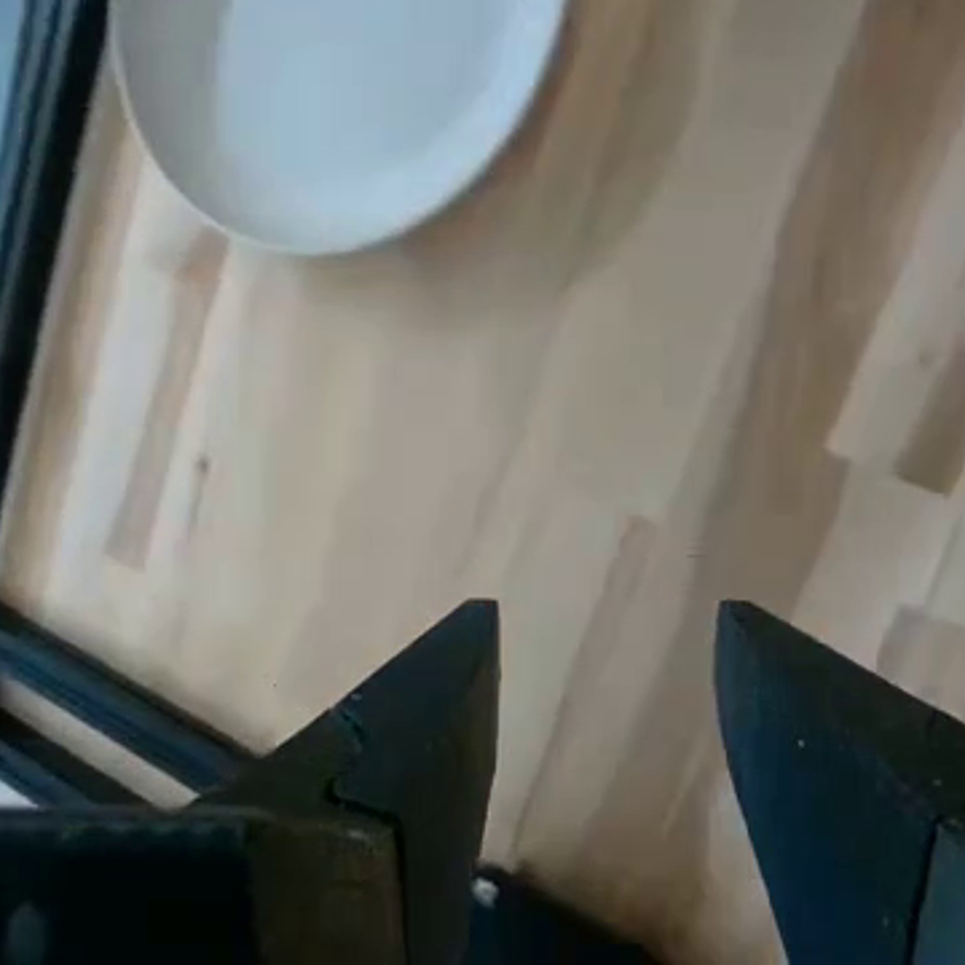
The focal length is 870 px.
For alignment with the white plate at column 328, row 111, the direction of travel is left.
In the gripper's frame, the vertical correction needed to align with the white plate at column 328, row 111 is 3.2 inches up.
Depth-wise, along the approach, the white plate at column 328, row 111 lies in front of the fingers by 11.6 inches.
